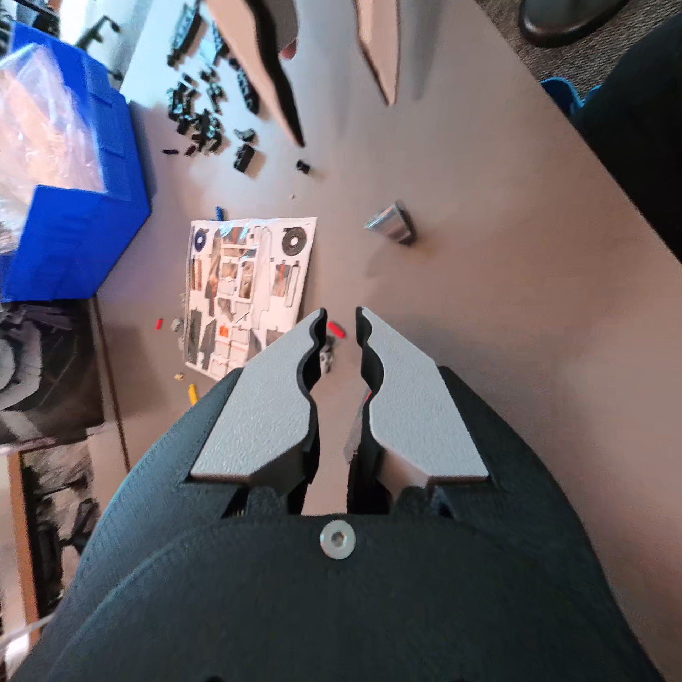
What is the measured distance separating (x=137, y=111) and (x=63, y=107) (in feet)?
0.266

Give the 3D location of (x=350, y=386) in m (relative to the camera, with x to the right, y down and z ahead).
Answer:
(0.007, 0.031, 0.198)

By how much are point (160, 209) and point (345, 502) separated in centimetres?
38.3

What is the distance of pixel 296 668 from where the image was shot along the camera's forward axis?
0.037 m

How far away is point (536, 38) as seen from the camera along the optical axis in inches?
28.81

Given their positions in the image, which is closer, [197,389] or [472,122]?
[472,122]

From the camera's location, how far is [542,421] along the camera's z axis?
5.35 inches

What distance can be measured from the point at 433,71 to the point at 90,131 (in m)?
0.395

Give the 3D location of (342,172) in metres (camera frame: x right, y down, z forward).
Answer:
(0.001, -0.116, 0.197)

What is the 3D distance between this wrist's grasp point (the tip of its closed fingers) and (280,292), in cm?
8.8

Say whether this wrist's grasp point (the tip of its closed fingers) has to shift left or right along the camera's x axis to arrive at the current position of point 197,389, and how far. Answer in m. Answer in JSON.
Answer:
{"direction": "left", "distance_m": 0.156}

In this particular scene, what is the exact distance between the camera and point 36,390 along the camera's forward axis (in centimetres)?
42.8

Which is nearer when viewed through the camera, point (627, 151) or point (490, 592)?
point (490, 592)

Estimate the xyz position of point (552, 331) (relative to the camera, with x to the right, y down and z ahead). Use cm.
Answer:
(9.8, -0.4, 13.3)

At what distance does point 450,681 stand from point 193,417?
0.071 m

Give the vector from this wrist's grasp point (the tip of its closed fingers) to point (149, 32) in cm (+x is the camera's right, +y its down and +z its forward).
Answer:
(-23.7, -36.6, 20.2)

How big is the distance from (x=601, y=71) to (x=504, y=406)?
3.329ft

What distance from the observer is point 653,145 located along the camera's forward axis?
236 mm

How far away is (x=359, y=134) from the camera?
0.618ft

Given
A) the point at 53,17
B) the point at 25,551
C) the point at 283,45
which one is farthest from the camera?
the point at 53,17

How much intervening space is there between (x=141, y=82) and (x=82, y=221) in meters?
0.204

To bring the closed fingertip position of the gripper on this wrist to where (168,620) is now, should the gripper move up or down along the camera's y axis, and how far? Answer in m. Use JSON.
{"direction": "down", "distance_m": 0.055}

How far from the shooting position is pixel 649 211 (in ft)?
0.775

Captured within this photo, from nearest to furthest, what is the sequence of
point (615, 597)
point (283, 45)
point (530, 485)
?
point (530, 485) < point (615, 597) < point (283, 45)

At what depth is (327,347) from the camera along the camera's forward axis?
7.96 inches

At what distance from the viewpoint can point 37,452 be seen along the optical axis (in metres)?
3.832

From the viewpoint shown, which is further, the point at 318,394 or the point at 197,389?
the point at 197,389
